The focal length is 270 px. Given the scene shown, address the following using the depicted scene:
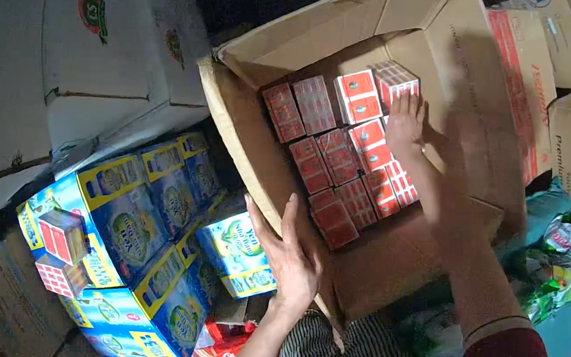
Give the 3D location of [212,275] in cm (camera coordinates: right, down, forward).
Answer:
(-22.7, 28.9, 76.2)

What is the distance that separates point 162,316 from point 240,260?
28.1cm

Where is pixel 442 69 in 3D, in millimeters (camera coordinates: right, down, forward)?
(292, -214, 424)

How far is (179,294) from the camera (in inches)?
23.33

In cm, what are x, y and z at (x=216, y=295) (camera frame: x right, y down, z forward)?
(-21.7, 34.6, 74.4)

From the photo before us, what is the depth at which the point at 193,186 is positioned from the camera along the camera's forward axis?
85.8cm

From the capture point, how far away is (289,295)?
1.059 ft

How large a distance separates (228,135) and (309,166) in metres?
0.364

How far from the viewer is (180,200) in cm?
74.4

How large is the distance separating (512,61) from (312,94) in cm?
51.0

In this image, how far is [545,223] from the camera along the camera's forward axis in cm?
40.6

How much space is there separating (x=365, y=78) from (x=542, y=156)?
20.46 inches

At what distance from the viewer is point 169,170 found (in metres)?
0.729

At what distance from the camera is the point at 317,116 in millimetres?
622

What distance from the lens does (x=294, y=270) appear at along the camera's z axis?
31.8cm

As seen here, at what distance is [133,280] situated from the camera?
469 millimetres
